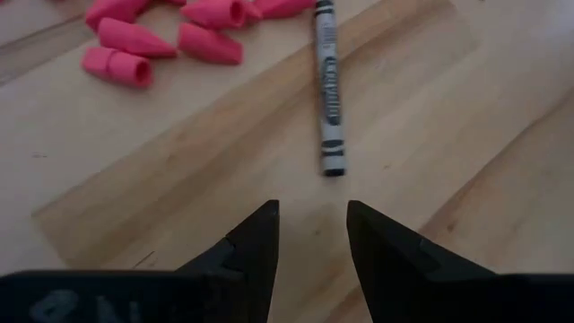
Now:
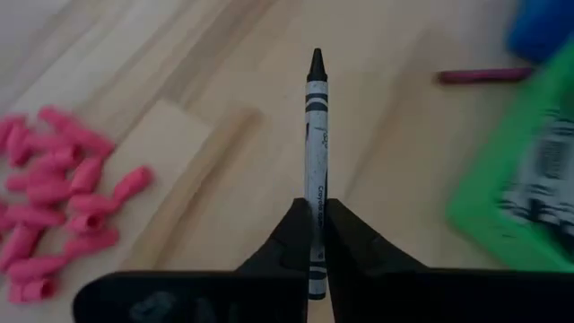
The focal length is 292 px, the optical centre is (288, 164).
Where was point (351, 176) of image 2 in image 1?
[521, 127]
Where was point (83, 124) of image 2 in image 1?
out of view
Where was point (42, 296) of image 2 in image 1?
[137, 77]
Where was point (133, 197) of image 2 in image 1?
[274, 22]
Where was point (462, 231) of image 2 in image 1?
out of view
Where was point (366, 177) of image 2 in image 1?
[536, 137]
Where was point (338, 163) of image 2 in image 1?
[513, 106]
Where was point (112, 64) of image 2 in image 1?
out of view
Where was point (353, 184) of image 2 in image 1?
[521, 137]
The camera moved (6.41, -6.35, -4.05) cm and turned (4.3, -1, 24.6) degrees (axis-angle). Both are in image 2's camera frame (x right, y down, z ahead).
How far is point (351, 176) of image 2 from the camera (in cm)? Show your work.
Match in image 1: (521, 127)
Lens distortion: small
Corrected for the turn = (521, 127) rotated by (-4.3, 1, -24.6) degrees = (493, 54)
Disparity in x = 493 - 351 = 142 px
Pixels from centre = 493 - 288 = 205 px
Depth = (focal length * move right - pixels from centre * move ahead) / disparity = (292 * 6.41 - 205 * (-4.05)) / 142 = (1871.72 - (-830.25)) / 142 = 2701.97 / 142 = 19.0 cm
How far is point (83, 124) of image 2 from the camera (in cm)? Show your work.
Match in image 1: out of view, so can't triangulate
Depth ~ 17.8 cm
